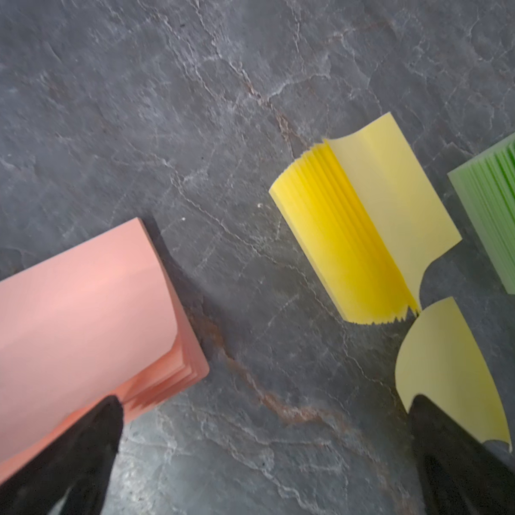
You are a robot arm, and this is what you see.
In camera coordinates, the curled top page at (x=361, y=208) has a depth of 0.120 m.
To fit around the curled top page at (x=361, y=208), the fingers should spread 0.078 m.
